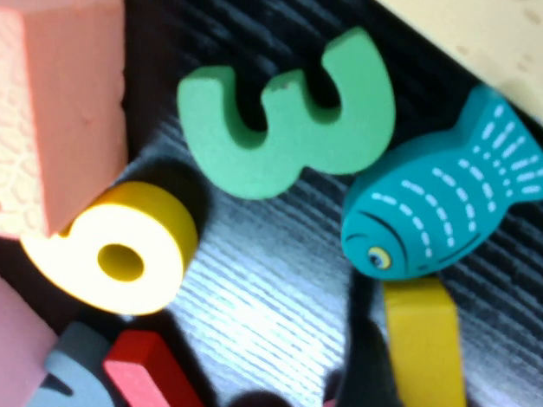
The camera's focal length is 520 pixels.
Estimate depth: the orange block located at (56, 110).
7.5cm or so.
Camera-to-teal fish located at (442, 206) range?
The camera is 8.9cm from the teal fish located at (442, 206).
Of the surface at (466, 275) and the surface at (500, 178), which one is farther from the camera?
The surface at (466, 275) sits farther back.
Which is closer to the camera if you compare the surface at (294, 260) and the surface at (293, 21)?
the surface at (293, 21)
So how far away from us is the surface at (141, 398) in this picture?
Its depth is about 11.7cm.
Estimate how far from the lens the surface at (106, 126) is.
Roughly 9.3cm from the viewpoint.
